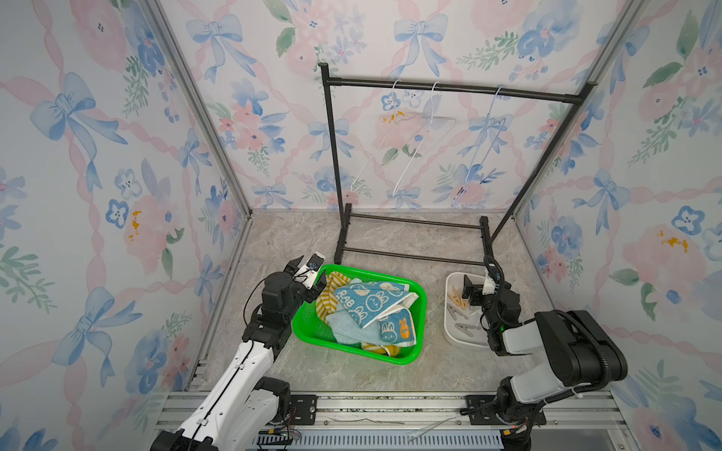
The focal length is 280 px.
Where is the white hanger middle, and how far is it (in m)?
(431, 125), 0.975 m
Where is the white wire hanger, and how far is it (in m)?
(410, 195), 1.218 m
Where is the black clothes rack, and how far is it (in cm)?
(341, 250), 108.4 cm
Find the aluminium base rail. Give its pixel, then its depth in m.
(302, 421), 0.740 m
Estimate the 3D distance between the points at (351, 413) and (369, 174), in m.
0.826
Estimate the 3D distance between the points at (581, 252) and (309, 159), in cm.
98.7
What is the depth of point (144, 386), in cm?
70.0
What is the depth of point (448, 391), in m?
0.795
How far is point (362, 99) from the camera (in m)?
0.917
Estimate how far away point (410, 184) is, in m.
1.169
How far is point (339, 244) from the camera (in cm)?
111.1
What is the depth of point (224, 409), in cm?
44.5
